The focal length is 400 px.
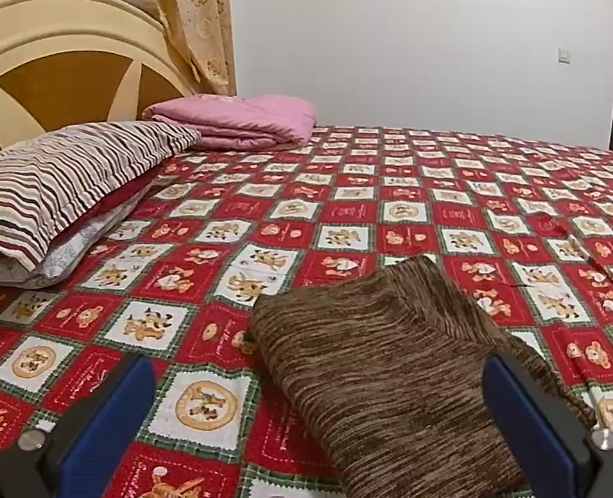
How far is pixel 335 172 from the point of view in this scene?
2.899 feet

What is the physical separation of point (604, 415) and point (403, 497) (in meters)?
0.208

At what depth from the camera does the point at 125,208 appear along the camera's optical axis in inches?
24.45

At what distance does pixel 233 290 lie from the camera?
17.35 inches

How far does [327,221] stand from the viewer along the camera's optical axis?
62.9 centimetres

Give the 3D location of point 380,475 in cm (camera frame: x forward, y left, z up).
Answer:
(20.4, -4.4, -13.7)

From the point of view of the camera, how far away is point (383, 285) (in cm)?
37.9

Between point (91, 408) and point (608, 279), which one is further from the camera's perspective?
point (608, 279)

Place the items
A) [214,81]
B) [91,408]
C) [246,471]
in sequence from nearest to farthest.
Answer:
[91,408]
[246,471]
[214,81]

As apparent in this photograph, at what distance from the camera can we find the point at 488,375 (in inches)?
3.87

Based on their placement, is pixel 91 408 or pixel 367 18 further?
pixel 367 18

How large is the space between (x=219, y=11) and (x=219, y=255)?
1.551 m

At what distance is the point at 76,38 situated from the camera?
0.813m

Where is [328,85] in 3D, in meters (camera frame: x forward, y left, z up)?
(2.098, -0.121, 0.937)

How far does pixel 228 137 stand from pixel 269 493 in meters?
1.029

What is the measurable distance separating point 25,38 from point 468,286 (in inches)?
40.90

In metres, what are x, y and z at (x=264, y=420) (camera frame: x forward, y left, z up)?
(0.277, 0.033, -0.131)

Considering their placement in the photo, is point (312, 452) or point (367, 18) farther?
point (367, 18)

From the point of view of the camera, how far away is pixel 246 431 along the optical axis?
0.266 meters

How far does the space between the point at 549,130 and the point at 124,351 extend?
2.557 meters

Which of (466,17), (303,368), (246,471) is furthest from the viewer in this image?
(466,17)

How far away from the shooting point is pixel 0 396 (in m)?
0.260

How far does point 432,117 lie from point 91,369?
2.215 meters
